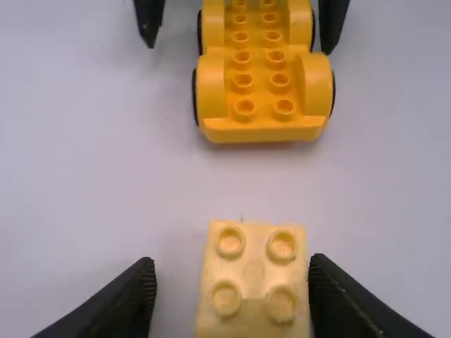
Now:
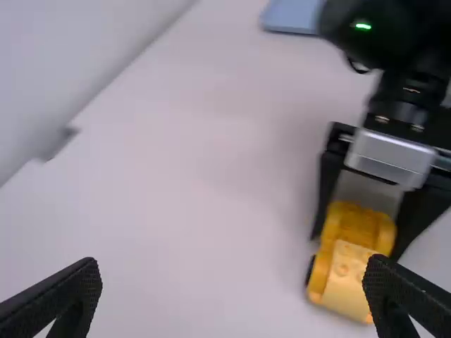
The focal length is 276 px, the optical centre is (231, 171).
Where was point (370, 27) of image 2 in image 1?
moved
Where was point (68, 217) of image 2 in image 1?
out of view
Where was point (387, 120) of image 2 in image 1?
moved
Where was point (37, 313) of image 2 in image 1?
on the gripper
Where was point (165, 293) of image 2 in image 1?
out of view
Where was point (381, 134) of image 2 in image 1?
moved
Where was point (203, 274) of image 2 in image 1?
out of view
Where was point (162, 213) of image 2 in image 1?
out of view
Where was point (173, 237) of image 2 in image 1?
out of view
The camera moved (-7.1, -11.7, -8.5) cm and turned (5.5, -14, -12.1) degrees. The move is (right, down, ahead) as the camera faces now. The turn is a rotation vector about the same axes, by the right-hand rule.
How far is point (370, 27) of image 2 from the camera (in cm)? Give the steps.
Match in image 1: it moved, so can't triangulate
Depth by eye ≈ 15.7 cm
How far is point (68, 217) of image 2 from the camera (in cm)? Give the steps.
Match in image 1: out of view, so can't triangulate
Depth by eye ≈ 30.3 cm
